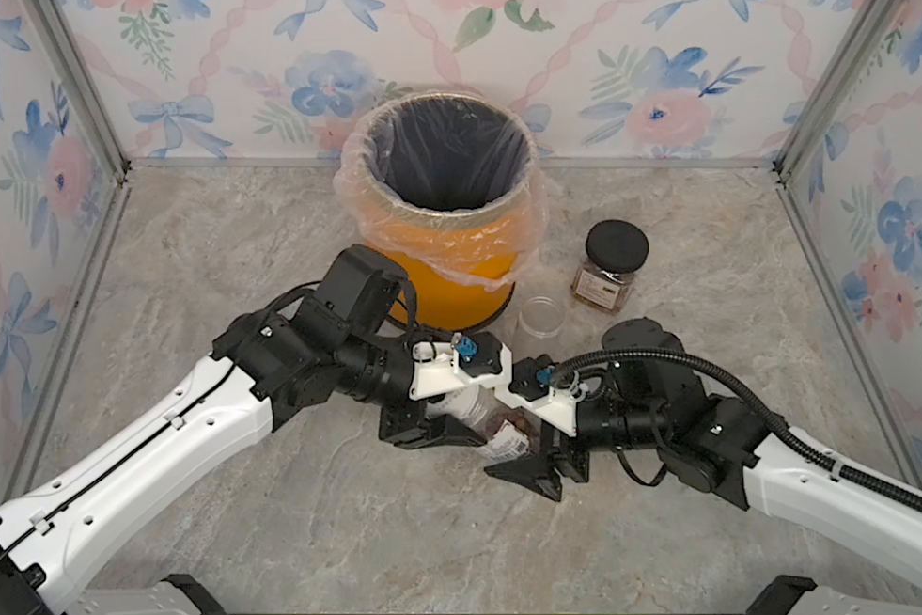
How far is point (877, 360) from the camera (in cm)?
105.6
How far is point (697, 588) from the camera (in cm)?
81.1
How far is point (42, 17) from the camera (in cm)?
100.1
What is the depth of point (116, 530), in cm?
44.1
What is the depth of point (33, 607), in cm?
38.9
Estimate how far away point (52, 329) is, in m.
1.07
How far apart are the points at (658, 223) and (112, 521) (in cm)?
95.6
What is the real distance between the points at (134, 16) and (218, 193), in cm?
30.6
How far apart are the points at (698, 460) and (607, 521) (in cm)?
30.9
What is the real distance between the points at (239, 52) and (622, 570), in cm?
89.6
